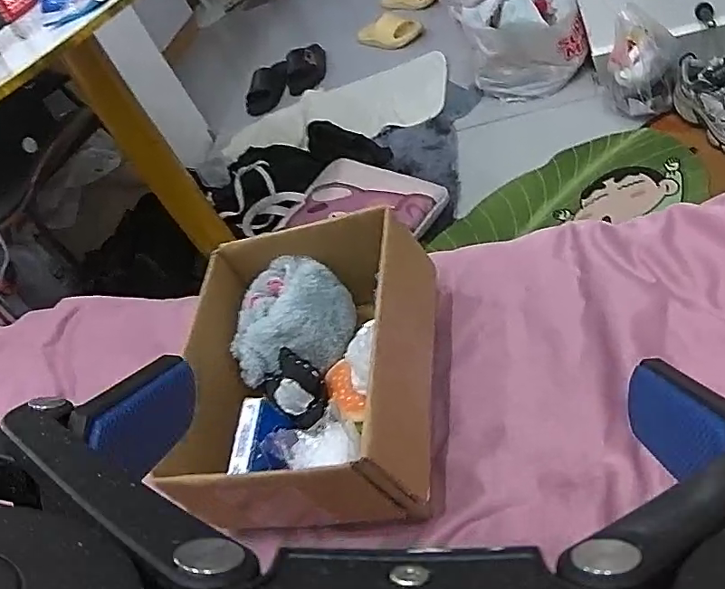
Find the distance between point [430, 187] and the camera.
It's roughly 127.7 centimetres from the lens.
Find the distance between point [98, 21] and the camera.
It's roughly 74.7 centimetres from the lens.
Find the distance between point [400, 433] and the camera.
It's roughly 38.8 centimetres from the lens.
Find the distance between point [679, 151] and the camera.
It's roughly 112.6 centimetres from the lens.
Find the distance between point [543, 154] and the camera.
It's roughly 130.4 centimetres from the lens.
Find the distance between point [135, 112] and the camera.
It's roughly 109.2 centimetres from the lens.
